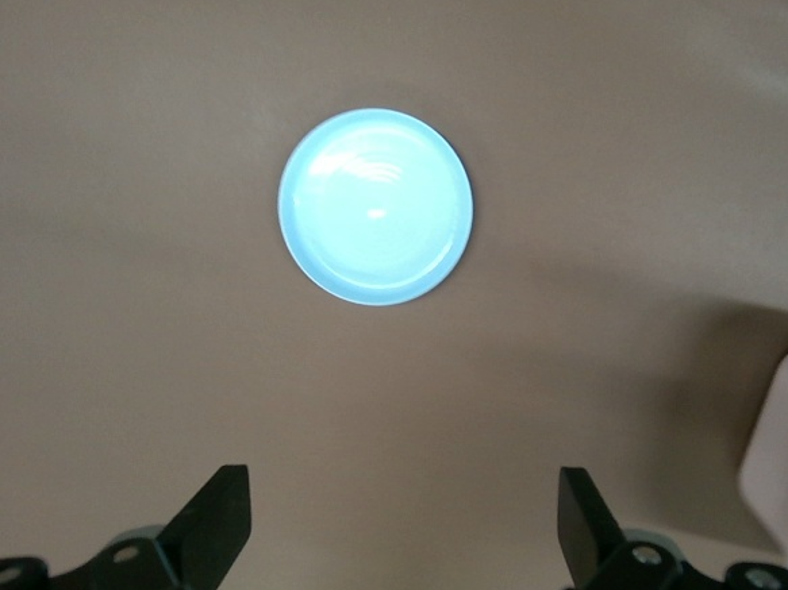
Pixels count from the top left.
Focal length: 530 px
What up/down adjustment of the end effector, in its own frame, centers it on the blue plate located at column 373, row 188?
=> 13.8 cm up
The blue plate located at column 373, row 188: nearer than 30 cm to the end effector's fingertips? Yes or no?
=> no
